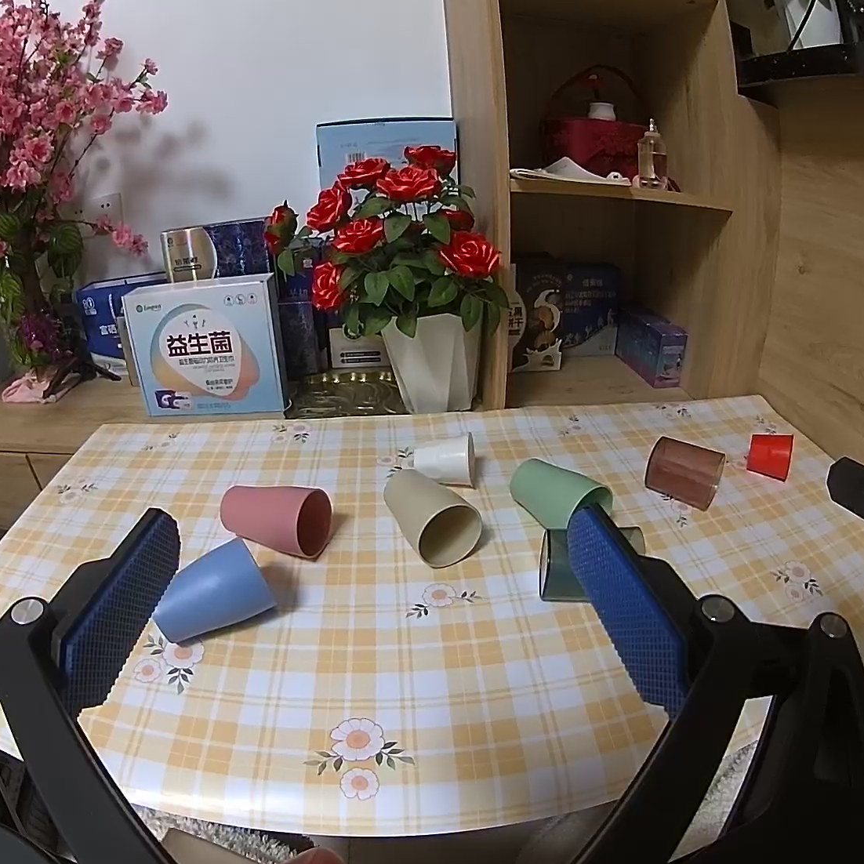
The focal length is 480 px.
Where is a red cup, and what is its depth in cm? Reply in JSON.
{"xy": [288, 520], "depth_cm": 43.8}
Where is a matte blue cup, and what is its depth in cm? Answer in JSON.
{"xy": [219, 590], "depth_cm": 35.7}
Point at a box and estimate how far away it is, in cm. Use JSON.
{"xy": [206, 343], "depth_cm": 79.5}
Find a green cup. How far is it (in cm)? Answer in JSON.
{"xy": [550, 491], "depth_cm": 45.9}
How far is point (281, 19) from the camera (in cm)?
82.2
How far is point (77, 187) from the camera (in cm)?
96.2
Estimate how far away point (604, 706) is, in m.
0.272
